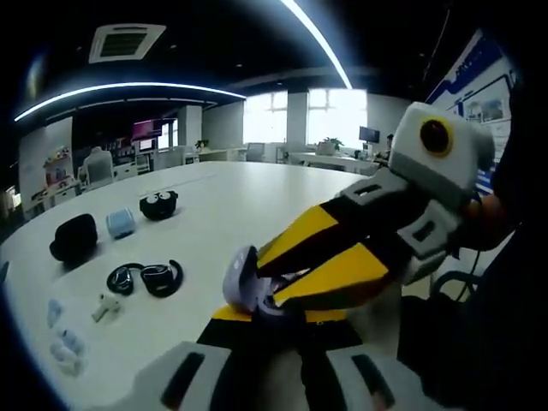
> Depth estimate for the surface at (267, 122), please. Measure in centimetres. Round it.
about 495 cm
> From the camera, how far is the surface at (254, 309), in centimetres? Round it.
about 8 cm
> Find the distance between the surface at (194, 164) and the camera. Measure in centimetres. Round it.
about 100 cm
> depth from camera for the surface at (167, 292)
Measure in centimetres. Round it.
about 12 cm
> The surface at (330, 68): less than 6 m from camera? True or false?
true
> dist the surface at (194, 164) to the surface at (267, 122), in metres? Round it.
about 4.70 m
